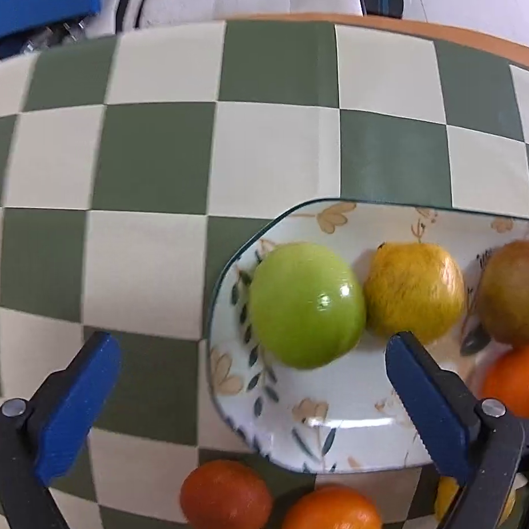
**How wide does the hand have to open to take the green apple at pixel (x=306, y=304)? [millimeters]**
Somewhere near 54 millimeters.

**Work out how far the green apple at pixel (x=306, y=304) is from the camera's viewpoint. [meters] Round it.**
It's 0.14 meters away.

